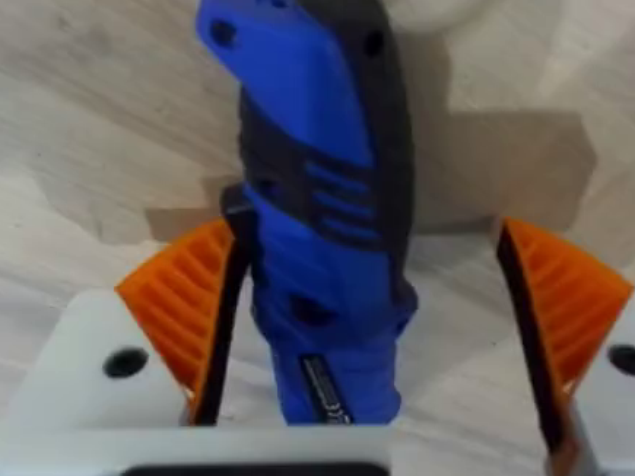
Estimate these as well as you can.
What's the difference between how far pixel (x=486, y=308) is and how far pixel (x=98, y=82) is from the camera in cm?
6.0 centimetres.
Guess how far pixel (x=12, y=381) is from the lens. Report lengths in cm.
25.2 centimetres.
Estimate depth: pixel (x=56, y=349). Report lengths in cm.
14.2 centimetres.
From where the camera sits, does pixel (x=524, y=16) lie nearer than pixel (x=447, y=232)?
Yep.
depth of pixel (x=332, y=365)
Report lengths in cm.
19.6 centimetres.
